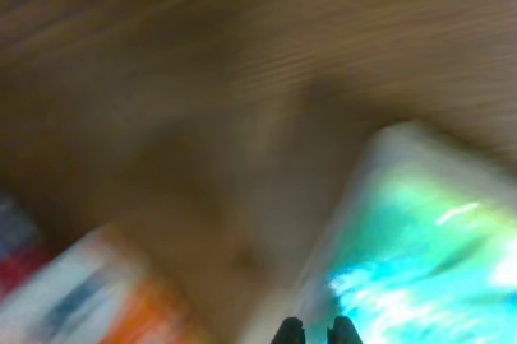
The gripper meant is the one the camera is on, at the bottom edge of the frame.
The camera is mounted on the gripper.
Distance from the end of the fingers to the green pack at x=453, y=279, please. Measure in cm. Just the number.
3.7
